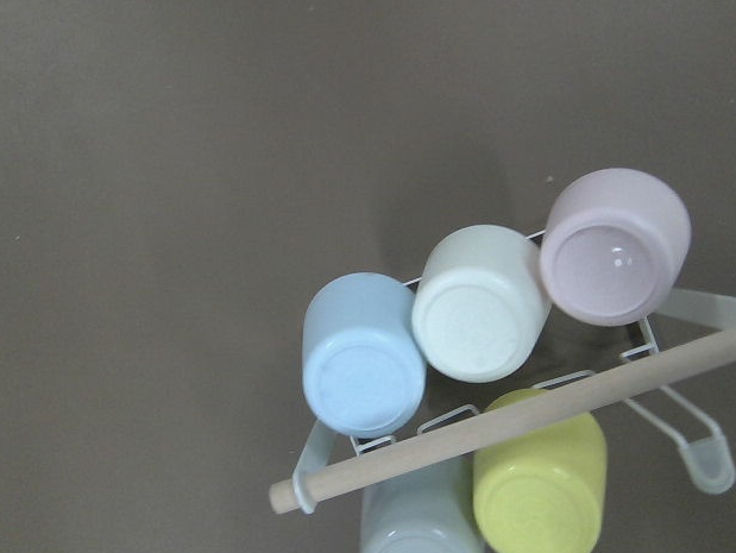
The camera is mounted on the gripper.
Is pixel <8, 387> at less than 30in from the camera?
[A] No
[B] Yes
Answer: [B] Yes
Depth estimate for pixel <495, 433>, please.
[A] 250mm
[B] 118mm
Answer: [A] 250mm
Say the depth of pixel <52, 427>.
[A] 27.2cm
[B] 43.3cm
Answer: [B] 43.3cm
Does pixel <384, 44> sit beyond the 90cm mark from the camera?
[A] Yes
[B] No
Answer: [B] No
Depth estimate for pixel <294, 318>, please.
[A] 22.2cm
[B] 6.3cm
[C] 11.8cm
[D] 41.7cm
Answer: [D] 41.7cm
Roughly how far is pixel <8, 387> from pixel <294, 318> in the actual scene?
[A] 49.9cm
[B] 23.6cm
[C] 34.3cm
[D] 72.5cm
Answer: [B] 23.6cm
